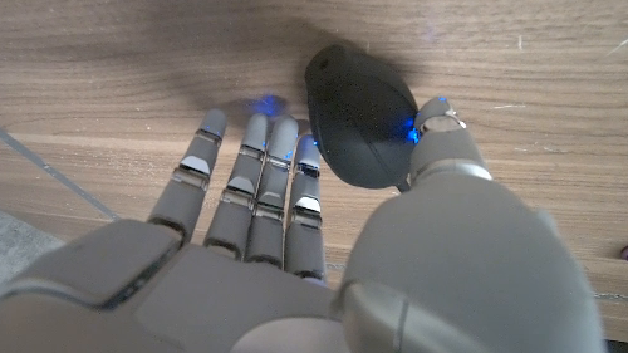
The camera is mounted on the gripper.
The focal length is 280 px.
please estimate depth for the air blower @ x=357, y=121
About 13.5 centimetres.

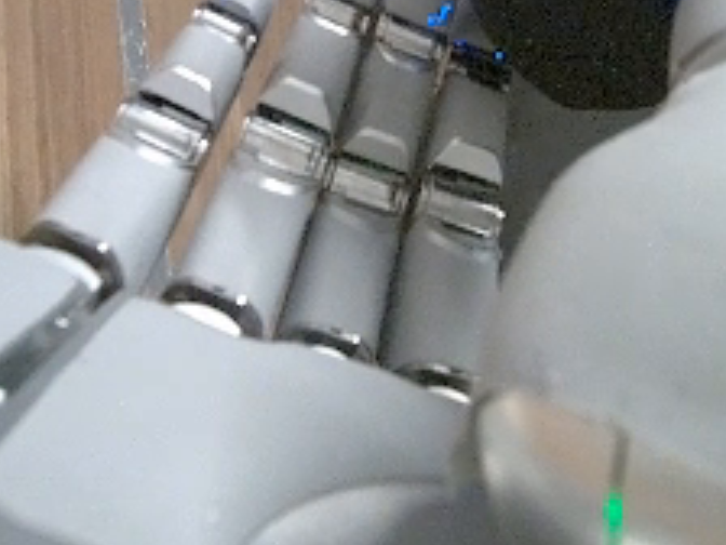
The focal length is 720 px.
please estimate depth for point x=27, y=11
About 24.0 centimetres.

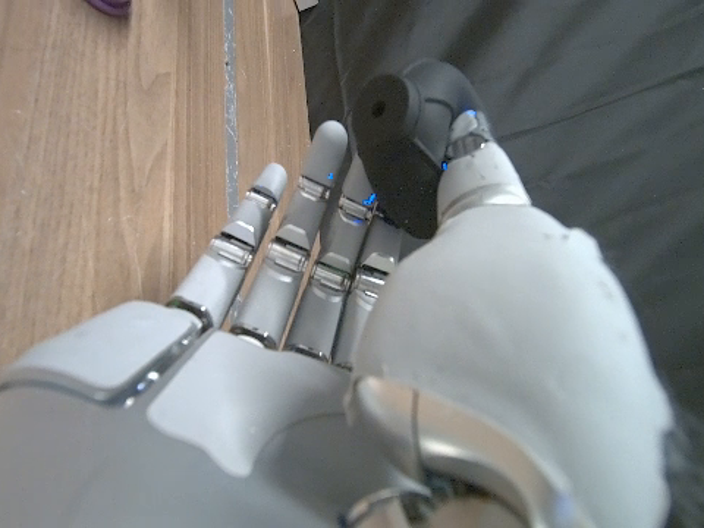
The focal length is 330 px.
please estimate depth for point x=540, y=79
About 55.2 centimetres.

